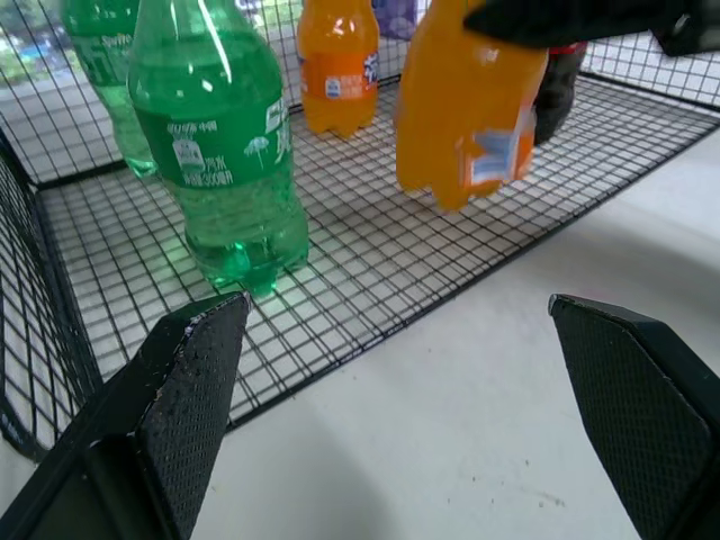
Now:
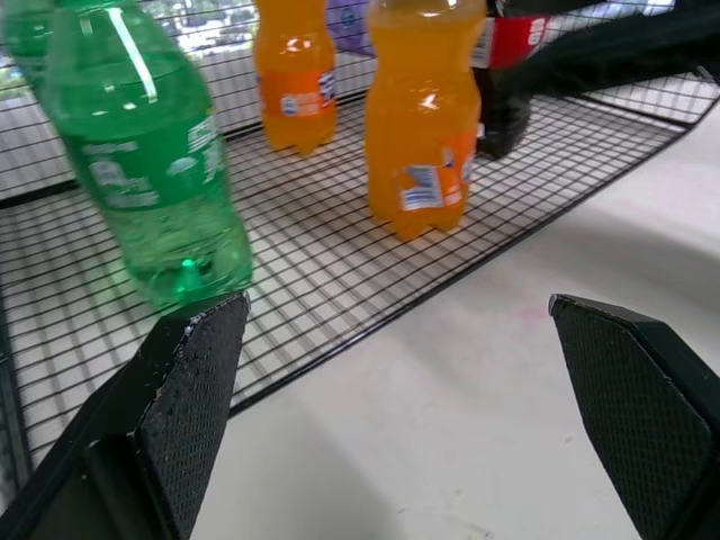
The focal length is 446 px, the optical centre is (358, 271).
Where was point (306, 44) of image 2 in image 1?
[351, 26]
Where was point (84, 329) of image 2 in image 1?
[146, 305]
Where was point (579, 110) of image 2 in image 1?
[618, 96]
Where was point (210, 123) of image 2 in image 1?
[281, 104]
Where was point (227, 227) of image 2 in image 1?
[288, 208]
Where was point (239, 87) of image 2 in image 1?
hidden
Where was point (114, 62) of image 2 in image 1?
[195, 42]
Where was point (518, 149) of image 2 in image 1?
[557, 134]
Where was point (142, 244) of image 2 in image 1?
[210, 222]
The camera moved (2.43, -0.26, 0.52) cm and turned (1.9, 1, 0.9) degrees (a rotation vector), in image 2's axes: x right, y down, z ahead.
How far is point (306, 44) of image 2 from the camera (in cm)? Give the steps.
Match in image 1: (351, 26)
Lens distortion: small
Without the rotation = (351, 26) rotated by (-1.9, -1, -0.9) degrees = (340, 45)
Disparity in x = 340 - 306 = 34 px
Pixels from centre = 340 - 358 = -18 px
Depth = (focal length · move right - pixels from centre · move ahead) / disparity = (446 · 2.43 - (-18) · 0.52) / 34 = (1083.78 - (-9.36)) / 34 = 1093.14 / 34 = 32.2 cm
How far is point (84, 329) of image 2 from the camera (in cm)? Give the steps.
Match in image 1: (146, 305)
Lens distortion: small
Without the rotation = (146, 305) rotated by (-1.9, -1, -0.9) degrees = (136, 324)
Disparity in x = 136 - 84 = 52 px
Pixels from centre = 136 - 358 = -222 px
Depth = (focal length · move right - pixels from centre · move ahead) / disparity = (446 · 2.43 - (-222) · 0.52) / 52 = (1083.78 - (-115.44)) / 52 = 1199.22 / 52 = 23.1 cm
